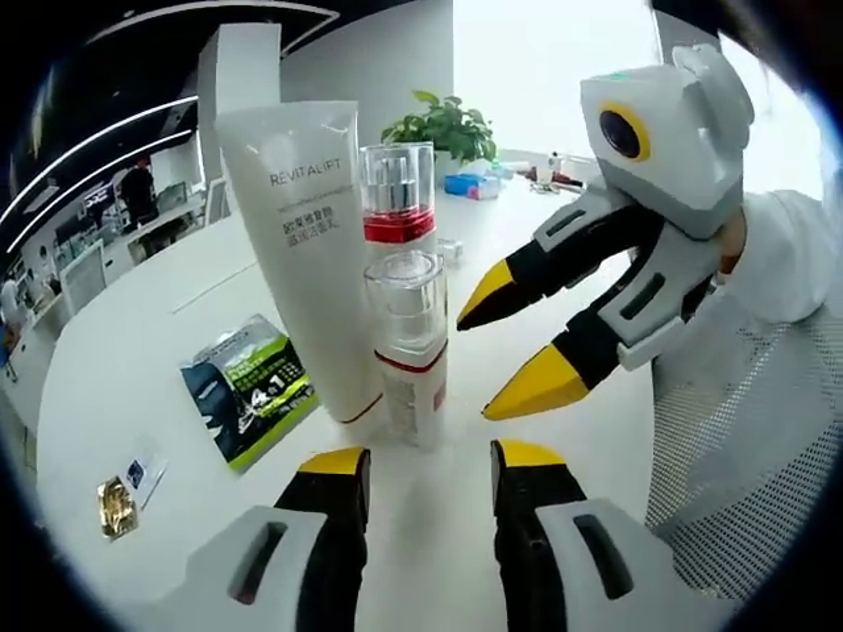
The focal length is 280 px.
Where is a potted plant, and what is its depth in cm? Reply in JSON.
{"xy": [457, 132], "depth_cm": 75.4}
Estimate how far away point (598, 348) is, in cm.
9.5
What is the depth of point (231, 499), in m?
0.12
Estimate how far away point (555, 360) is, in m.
0.11
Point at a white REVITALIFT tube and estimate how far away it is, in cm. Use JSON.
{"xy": [287, 152], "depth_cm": 7.3}
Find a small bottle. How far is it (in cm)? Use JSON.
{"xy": [405, 283], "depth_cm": 10.1}
